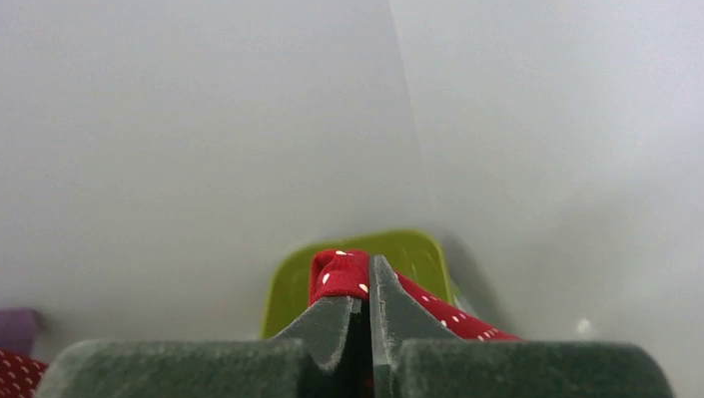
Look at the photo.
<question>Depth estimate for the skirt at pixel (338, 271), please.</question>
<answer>approximately 0.124m</answer>
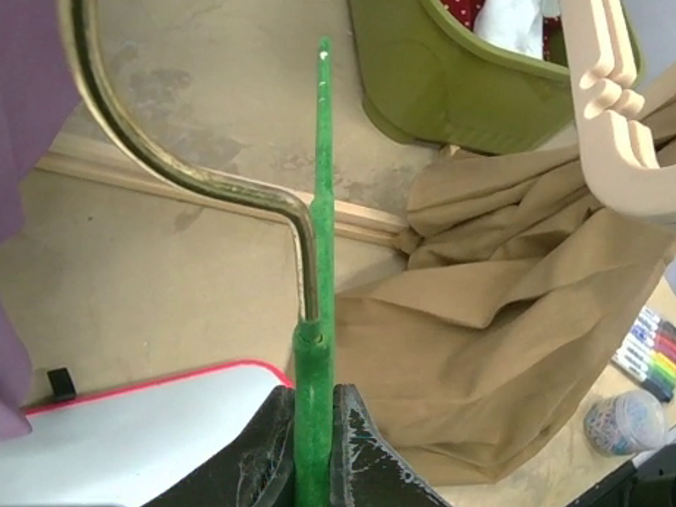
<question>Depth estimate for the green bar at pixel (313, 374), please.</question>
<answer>approximately 0.104m</answer>
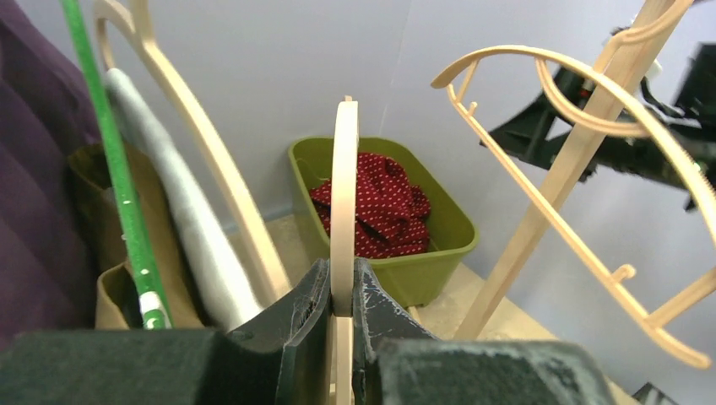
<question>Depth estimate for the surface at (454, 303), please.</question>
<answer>approximately 0.706m</answer>
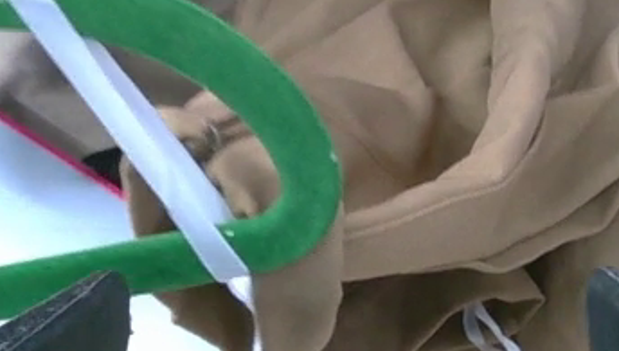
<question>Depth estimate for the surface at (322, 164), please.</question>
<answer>approximately 0.150m</answer>
